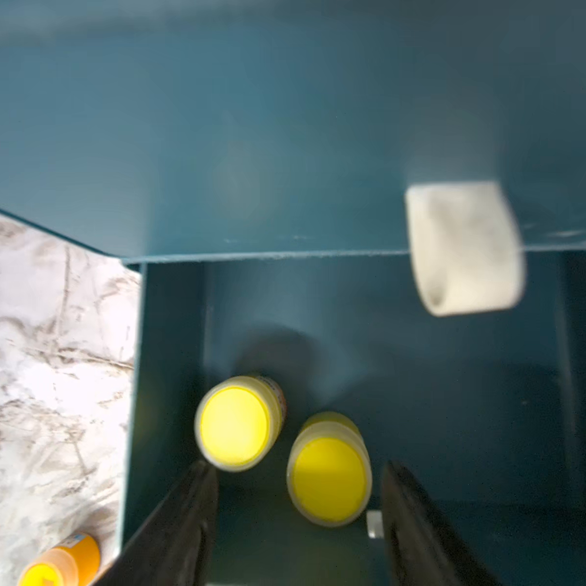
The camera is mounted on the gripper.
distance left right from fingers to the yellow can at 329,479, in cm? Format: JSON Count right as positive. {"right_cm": 1.1}
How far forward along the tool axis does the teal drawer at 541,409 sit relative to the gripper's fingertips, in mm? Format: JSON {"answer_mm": 52}
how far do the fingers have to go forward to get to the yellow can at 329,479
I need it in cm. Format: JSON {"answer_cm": 2.0}
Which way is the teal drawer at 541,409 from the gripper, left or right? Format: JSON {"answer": "right"}
